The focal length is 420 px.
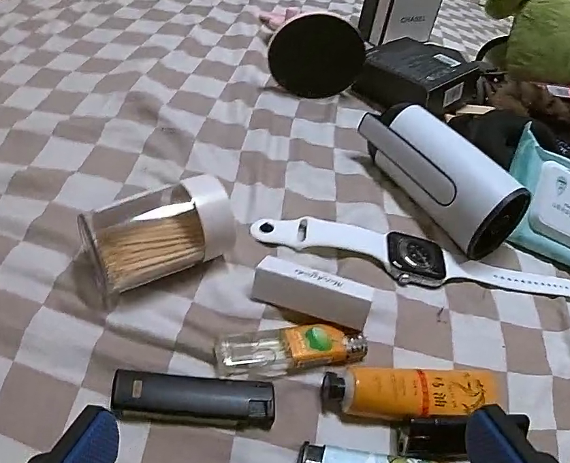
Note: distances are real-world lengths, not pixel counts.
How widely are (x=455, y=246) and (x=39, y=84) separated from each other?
1.310 feet

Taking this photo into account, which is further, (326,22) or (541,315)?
(326,22)

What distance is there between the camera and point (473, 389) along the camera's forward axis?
0.209 m

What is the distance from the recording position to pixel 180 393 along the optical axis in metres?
0.179

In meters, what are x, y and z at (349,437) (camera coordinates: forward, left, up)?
(0.188, -0.032, -0.101)

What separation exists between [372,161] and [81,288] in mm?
252

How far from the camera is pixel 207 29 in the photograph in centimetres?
48.0

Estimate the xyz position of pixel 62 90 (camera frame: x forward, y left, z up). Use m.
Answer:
(0.341, 0.208, 0.139)

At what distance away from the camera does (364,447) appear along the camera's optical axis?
185mm

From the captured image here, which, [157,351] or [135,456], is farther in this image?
[157,351]

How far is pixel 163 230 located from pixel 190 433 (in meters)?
0.111

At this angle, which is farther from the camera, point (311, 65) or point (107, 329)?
point (311, 65)

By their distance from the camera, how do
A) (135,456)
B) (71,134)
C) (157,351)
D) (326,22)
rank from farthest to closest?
1. (326,22)
2. (71,134)
3. (157,351)
4. (135,456)

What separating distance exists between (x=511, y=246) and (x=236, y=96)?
0.930ft

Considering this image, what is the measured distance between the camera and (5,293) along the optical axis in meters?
0.196

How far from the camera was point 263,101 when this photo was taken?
395 mm

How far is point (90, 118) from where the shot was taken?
1.052 ft

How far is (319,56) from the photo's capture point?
38.6cm

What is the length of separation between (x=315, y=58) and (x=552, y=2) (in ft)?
1.081

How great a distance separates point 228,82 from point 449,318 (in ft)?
1.006

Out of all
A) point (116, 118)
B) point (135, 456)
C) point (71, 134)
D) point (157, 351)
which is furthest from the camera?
point (116, 118)

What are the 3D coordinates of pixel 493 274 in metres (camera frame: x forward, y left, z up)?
(0.279, -0.153, -0.027)

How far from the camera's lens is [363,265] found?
0.264 meters
